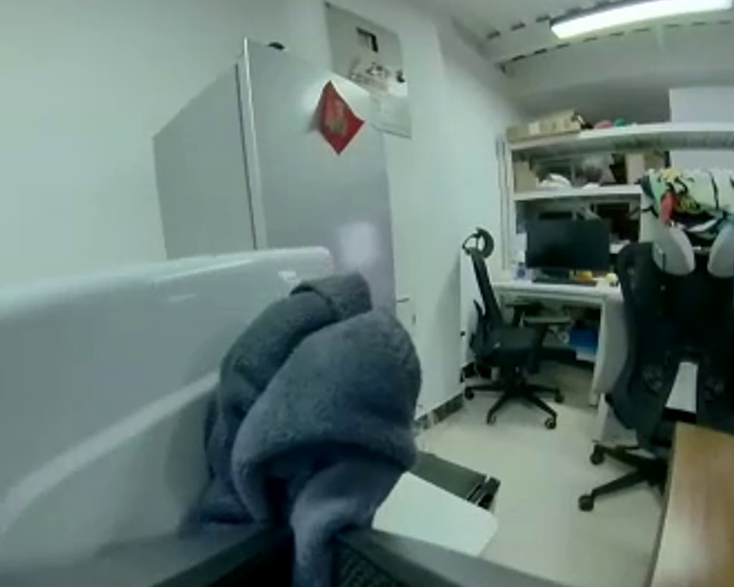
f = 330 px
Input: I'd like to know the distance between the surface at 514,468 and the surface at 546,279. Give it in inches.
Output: 59.0 inches
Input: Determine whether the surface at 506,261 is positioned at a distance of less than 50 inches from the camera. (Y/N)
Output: N
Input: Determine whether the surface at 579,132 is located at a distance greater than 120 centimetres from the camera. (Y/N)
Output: Y
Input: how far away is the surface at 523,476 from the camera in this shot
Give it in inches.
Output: 53.8 inches
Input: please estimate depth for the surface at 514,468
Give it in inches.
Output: 56.6 inches
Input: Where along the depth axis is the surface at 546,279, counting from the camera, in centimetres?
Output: 243.4 centimetres
